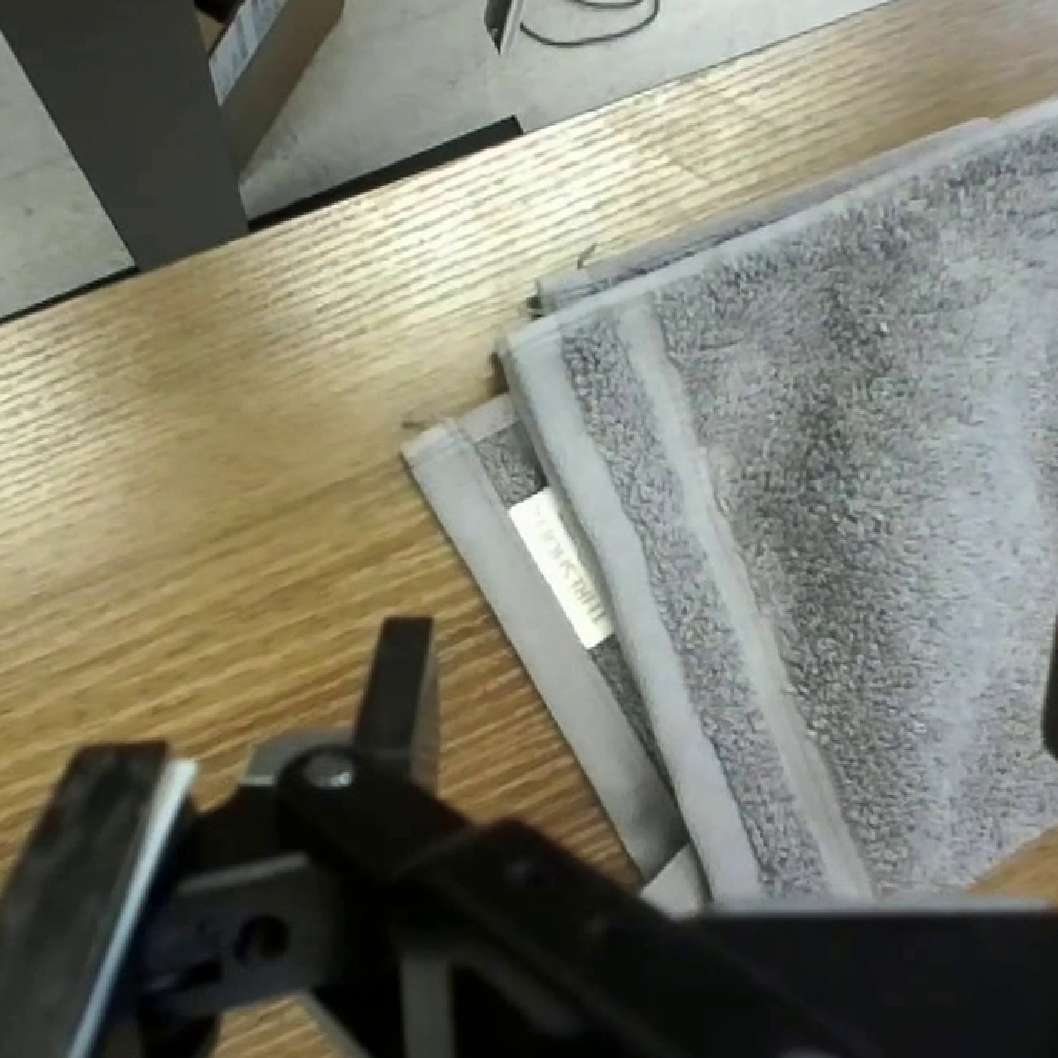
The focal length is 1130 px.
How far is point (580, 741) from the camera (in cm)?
27.3
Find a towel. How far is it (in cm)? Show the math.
Location: (897, 485)
Opposite edges: (787, 211), (1031, 839)
Apparent size = sqrt((1031 - 787)**2 + (839 - 211)**2) = 674 px
Physical size ~ 16.6 cm
Depth = focal length * physical size / apparent size = 1130 * 16.6 / 674 = 27.8 cm
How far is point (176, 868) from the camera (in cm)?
10.3
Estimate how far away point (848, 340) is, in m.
0.273
